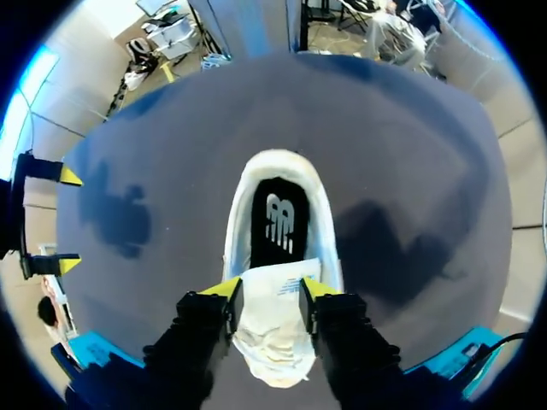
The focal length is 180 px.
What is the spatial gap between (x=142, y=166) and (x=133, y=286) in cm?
22.4

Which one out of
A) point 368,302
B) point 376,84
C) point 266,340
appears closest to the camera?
point 266,340

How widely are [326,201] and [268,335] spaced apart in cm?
12.7

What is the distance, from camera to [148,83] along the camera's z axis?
4.194ft

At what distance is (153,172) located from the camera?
25.5cm

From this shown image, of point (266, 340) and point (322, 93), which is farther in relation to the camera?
point (322, 93)

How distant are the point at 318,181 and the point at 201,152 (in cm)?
19.6

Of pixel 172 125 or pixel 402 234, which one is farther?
pixel 172 125

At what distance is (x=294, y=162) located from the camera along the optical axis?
0.362 feet

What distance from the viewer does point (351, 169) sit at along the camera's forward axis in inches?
8.70

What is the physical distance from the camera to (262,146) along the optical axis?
237 millimetres

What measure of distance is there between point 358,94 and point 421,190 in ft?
0.61

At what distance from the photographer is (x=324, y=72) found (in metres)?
0.24

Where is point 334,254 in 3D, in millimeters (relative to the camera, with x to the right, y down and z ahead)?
(47, 34, 127)

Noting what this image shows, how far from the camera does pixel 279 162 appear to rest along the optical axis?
111 mm

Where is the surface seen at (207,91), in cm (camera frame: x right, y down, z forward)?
(-11.6, -21.0, 25.9)

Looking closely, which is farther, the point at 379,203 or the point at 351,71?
the point at 351,71

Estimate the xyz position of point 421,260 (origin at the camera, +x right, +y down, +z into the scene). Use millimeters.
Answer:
(227, 79, 196)

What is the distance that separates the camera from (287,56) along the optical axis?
250 millimetres

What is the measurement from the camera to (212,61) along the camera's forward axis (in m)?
0.72

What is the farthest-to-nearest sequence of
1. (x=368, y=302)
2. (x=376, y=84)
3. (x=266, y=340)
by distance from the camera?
(x=376, y=84) → (x=368, y=302) → (x=266, y=340)

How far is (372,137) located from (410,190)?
9.7cm

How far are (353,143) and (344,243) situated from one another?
5.42 inches
